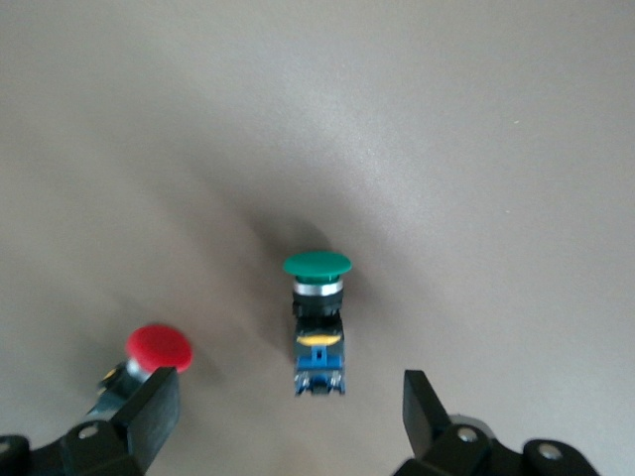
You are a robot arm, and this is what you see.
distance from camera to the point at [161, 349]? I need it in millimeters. 226
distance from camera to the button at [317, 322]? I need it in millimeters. 214
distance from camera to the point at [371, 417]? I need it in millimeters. 257
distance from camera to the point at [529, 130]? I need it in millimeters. 225
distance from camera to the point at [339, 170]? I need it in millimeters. 228
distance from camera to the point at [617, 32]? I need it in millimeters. 215
